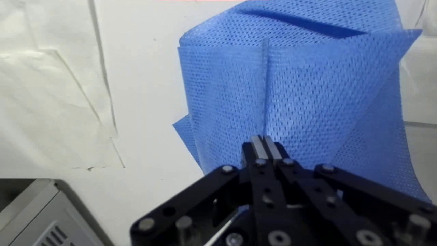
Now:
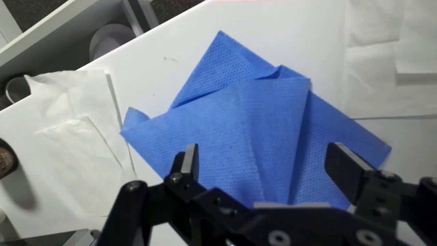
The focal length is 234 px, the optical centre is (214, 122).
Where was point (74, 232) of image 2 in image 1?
[32, 181]
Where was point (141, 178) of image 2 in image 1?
[122, 135]
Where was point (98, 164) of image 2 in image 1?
[67, 112]
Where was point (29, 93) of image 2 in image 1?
out of view
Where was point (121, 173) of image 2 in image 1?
[98, 126]
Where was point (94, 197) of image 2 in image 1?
[60, 147]
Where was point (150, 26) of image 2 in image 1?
out of view
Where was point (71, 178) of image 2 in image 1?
[29, 122]
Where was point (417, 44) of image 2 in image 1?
out of view
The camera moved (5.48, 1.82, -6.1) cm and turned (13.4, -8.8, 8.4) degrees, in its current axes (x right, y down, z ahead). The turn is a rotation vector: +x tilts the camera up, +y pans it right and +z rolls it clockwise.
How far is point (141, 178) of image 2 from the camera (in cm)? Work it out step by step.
Same point in image 1: (122, 135)
Lens distortion: small
Without the rotation = (122, 135) rotated by (-13.4, 8.8, -8.4) degrees = (165, 201)
Shift in x = 165 - 141 = 24 px
Pixels from centre = 165 - 214 = -49 px
Depth = (focal length * move right - pixels from centre * move ahead) / shift = (234 * 5.48 - (-49) * (-6.1)) / 24 = (1282.32 - 298.9) / 24 = 983.42 / 24 = 41.0 cm
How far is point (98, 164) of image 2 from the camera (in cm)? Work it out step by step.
Same point in image 1: (67, 112)
Lens distortion: small
Without the rotation = (67, 112) rotated by (-13.4, 8.8, -8.4) degrees = (114, 184)
Shift in y = 184 - 164 = 20 px
Pixels from centre = 184 - 122 = 62 px
Depth = (focal length * move down - pixels from centre * move ahead) / shift = (234 * 1.82 - 62 * (-6.1)) / 20 = (425.88 - (-378.2)) / 20 = 804.08 / 20 = 40.2 cm
